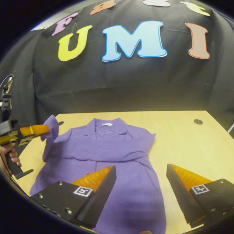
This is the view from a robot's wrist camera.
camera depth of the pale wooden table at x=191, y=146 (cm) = 31
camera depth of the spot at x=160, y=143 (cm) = 37
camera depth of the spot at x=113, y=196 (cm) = 21
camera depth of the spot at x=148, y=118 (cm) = 54
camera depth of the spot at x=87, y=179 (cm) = 10
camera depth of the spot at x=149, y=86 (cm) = 53
